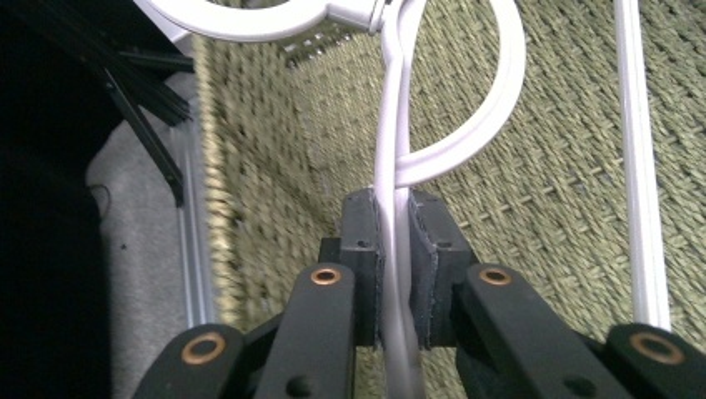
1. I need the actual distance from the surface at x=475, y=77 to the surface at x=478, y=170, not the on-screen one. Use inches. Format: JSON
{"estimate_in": 2.6}
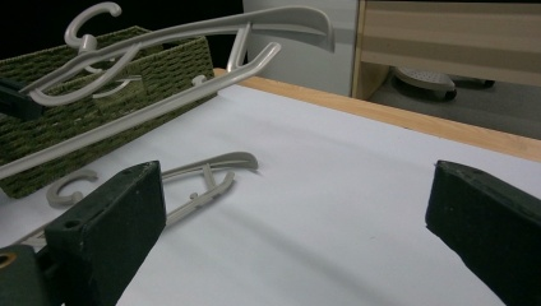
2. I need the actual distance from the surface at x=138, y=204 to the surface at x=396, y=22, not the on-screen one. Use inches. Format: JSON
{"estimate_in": 58.2}
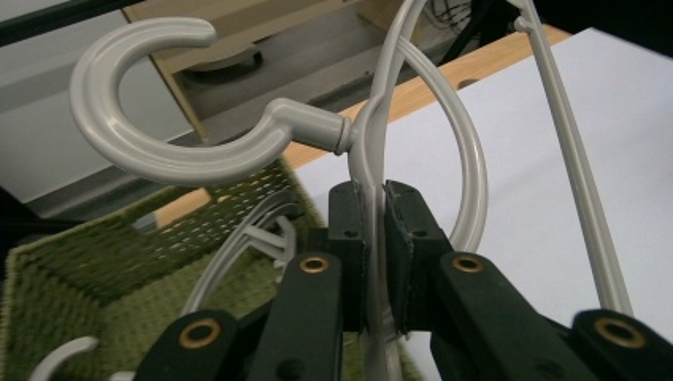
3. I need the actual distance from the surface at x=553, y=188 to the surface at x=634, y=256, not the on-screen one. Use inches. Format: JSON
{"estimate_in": 4.1}
